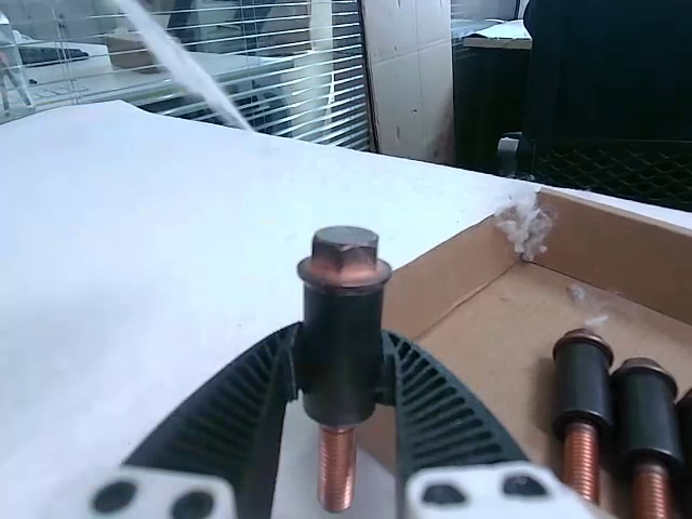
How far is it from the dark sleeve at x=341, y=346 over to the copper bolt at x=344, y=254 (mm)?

22 mm

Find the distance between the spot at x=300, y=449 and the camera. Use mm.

170 mm

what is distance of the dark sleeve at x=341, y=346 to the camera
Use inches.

4.4 in

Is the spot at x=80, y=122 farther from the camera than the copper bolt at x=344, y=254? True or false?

true

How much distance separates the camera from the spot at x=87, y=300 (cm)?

25.3 cm

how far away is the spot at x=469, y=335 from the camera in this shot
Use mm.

197 mm

